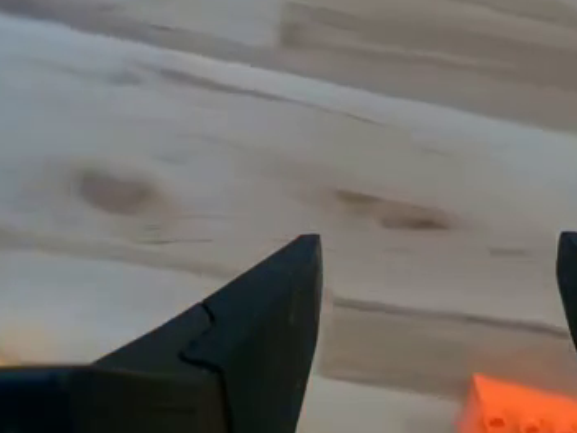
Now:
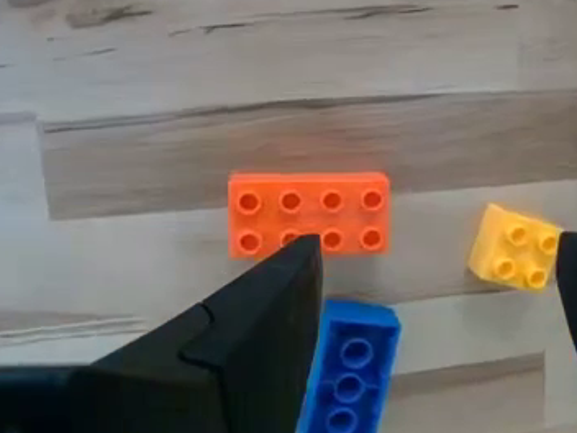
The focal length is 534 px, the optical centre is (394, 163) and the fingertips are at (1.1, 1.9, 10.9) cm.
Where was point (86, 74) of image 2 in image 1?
[379, 265]
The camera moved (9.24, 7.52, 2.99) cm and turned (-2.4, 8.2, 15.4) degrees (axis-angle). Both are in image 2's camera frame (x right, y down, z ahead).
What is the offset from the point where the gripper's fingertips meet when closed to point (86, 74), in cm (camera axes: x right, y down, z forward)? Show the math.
Same point in image 1: (379, 265)
Lens distortion: small
Corrected for the turn = (379, 265) rotated by (2.4, -8.2, -15.4) degrees = (328, 254)
Disparity in x = 328 - 86 = 242 px
Pixels from centre = 328 - 394 = -66 px
Depth = (focal length * move right - pixels from centre * move ahead) / disparity = (534 * 9.24 - (-66) * 2.99) / 242 = (4934.16 - (-197.34)) / 242 = 5131.5 / 242 = 21.2 cm
Right of the camera ≈ -12.4 cm
Down from the camera ≈ -3.6 cm
From the fingertips = (right, down, depth) - fingertips = (-12.4, -3.6, 21.2) - (1.1, 1.9, 10.9) = (-13.5, -5.5, 10.3) cm
Between the fingers? no
